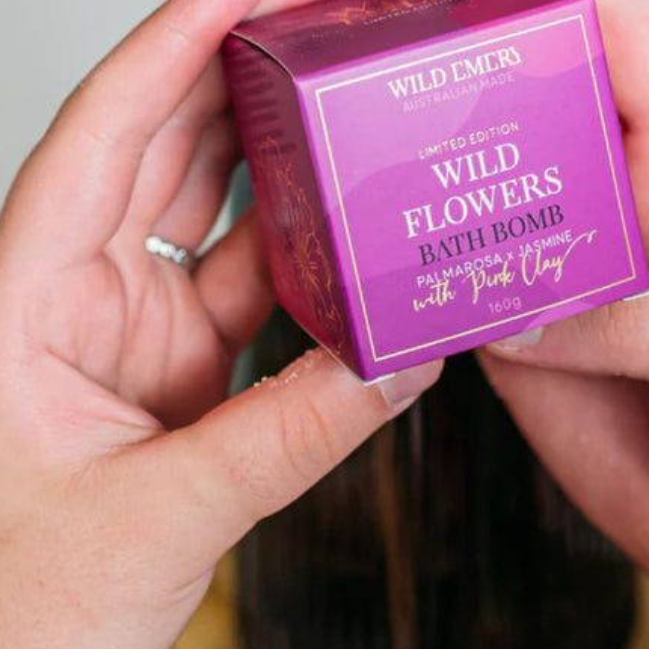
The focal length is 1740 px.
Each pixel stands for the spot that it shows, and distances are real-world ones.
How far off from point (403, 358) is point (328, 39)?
0.09m

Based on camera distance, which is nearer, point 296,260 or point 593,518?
point 296,260

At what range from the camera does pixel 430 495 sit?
2.08 ft

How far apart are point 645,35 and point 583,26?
0.33 feet

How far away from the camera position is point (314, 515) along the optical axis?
0.65 meters

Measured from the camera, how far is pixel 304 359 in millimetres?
492

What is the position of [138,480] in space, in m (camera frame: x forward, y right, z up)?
(0.50, -0.05, -0.04)

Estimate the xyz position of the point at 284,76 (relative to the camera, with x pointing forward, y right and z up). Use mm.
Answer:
(448, -10, 64)

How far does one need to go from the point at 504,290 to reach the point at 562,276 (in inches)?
0.7

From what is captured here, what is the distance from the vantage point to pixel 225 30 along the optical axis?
0.52 metres

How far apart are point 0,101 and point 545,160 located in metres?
0.71

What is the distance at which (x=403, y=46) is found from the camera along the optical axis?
443 millimetres

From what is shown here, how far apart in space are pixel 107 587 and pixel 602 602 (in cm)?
27

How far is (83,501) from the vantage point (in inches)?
19.8

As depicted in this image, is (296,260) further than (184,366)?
No

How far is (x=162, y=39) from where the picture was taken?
1.70 feet

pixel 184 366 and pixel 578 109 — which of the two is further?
pixel 184 366

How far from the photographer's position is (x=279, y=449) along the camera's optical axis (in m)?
0.48

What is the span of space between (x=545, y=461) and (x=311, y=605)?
0.11m

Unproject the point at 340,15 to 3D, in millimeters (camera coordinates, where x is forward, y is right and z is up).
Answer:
(495, 4, 88)

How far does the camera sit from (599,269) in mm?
473
